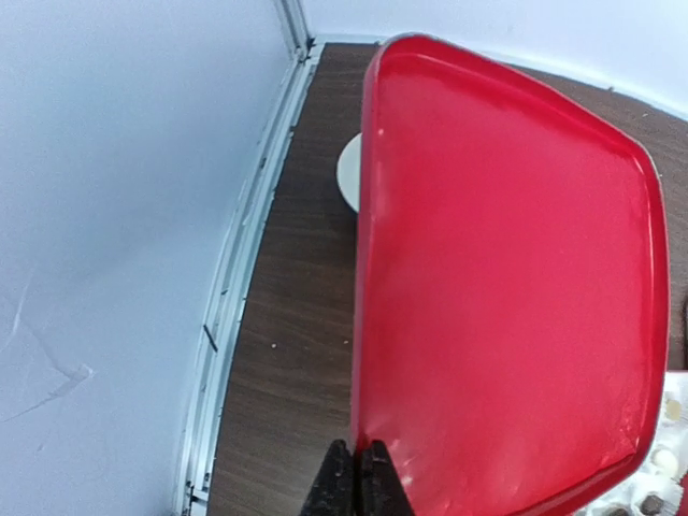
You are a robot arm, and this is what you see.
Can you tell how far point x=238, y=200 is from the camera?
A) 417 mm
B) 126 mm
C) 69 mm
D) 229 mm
A
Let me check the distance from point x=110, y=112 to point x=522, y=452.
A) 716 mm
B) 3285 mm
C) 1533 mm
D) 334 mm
D
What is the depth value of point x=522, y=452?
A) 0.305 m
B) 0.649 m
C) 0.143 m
C
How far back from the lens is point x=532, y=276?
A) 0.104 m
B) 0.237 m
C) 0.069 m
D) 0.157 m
D
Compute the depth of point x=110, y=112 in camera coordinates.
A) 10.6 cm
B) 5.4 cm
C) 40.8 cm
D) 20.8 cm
D
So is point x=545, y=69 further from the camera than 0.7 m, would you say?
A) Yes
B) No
B
